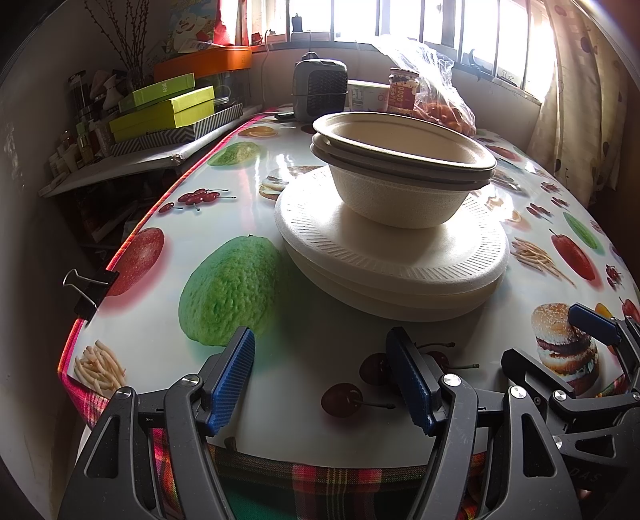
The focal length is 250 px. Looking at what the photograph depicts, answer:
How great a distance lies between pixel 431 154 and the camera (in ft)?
0.60

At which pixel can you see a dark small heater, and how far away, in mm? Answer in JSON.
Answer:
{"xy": [319, 90], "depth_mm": 373}

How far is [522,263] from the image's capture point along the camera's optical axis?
165mm

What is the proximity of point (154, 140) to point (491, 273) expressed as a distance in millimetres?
619

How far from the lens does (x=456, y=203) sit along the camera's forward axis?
12.8 centimetres

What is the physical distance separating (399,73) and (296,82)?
0.720 ft

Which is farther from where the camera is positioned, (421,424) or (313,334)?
(313,334)

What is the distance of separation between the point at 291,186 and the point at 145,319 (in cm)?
14.6

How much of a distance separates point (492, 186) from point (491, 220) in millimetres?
168

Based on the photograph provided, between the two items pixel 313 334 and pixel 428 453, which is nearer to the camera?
pixel 428 453

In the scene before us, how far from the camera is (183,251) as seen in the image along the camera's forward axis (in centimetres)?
17.2

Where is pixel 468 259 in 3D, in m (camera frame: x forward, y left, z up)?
(0.130, -0.091, 0.005)

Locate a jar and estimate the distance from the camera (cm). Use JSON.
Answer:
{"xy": [402, 93], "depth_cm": 40.1}

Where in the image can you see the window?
[400,20]

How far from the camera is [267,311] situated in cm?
13.8

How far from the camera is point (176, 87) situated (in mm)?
352

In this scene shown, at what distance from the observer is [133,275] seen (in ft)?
0.51

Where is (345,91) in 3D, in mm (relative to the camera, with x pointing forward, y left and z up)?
(404, -56, 359)

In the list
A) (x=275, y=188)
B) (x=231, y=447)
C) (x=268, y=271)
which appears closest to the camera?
(x=231, y=447)

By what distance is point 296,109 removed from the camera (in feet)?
1.31
